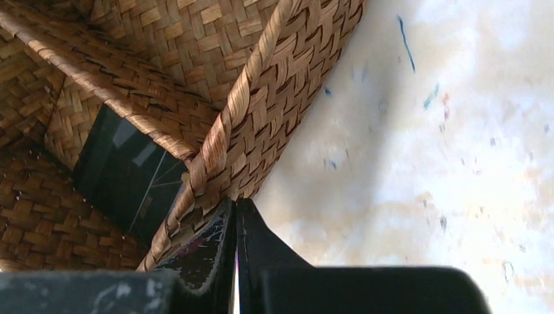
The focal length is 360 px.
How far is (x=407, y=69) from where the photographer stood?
0.525ft

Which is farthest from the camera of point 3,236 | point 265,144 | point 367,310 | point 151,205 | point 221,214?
point 151,205

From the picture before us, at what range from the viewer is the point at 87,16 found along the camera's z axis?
0.204 metres

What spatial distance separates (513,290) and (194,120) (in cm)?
14.9

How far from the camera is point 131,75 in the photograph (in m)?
0.155

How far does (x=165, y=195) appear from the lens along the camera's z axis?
197 mm

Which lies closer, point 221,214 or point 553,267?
point 221,214

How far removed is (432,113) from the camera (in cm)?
15.8

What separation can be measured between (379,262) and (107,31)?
19.4 centimetres

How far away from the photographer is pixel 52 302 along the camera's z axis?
0.098 ft

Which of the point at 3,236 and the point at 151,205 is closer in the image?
the point at 3,236

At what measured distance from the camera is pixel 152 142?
198mm

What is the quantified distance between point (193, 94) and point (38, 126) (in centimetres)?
12.2

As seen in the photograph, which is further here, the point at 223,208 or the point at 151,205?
the point at 151,205

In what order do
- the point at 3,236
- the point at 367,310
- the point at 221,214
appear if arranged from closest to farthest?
1. the point at 367,310
2. the point at 221,214
3. the point at 3,236

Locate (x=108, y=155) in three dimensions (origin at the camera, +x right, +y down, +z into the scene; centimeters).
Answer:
(-10.3, -0.1, 21.1)

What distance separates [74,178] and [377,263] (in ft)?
0.618

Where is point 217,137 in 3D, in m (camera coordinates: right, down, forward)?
(-0.018, -0.006, 0.107)

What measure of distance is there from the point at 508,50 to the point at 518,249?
80mm

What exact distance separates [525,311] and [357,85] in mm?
116

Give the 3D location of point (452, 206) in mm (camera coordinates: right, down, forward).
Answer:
(75, 21, 159)

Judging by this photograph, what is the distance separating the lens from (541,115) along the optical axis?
5.74 inches

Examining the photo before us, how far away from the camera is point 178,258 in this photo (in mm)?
83
